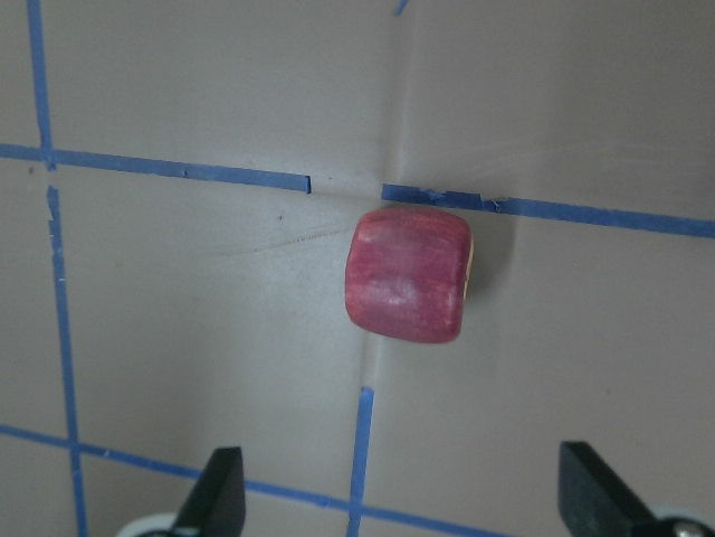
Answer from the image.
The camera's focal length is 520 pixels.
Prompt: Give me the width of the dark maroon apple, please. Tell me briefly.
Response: About 62 millimeters.

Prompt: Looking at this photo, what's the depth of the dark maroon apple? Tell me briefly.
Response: Estimated at 265 millimeters.

